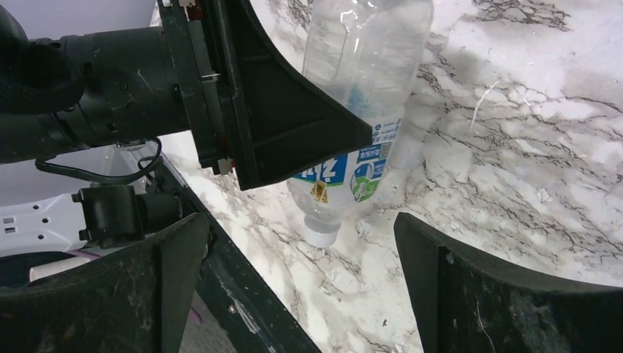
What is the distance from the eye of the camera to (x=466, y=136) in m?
0.262

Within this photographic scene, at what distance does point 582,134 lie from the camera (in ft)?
0.712

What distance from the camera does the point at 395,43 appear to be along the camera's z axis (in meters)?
0.182

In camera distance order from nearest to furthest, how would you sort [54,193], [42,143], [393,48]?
[42,143] < [393,48] < [54,193]

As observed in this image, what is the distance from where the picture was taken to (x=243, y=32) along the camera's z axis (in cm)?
14.0

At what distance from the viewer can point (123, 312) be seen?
0.083 meters

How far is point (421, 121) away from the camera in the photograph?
0.929 ft

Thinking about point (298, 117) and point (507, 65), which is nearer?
point (298, 117)

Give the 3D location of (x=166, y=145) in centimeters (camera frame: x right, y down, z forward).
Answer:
(-24.6, -5.2, 54.2)

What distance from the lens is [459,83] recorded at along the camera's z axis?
263 millimetres

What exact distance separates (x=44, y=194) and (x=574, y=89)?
84.9 cm

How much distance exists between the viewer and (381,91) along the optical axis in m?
0.192

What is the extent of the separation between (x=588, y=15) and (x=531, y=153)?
9.6 cm

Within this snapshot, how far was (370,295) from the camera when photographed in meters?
0.324

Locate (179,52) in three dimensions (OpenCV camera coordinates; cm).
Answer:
(-5.7, -5.4, 13.8)

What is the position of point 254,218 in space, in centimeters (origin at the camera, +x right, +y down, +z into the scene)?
(-7.5, 5.6, 42.1)

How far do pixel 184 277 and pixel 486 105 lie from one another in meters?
0.247

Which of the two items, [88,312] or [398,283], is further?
[398,283]

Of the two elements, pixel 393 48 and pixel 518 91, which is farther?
pixel 518 91

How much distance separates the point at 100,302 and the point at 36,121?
4.60 inches

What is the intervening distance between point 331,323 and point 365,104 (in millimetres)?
262

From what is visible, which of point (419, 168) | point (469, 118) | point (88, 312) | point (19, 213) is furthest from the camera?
point (19, 213)

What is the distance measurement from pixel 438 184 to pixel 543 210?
0.255 ft
